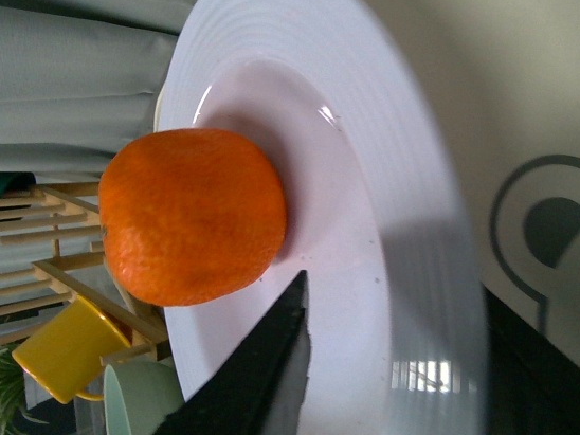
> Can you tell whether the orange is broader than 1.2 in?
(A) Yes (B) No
(A) Yes
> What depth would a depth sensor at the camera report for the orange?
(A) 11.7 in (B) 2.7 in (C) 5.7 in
(C) 5.7 in
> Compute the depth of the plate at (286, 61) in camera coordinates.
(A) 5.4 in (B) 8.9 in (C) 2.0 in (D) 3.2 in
(A) 5.4 in
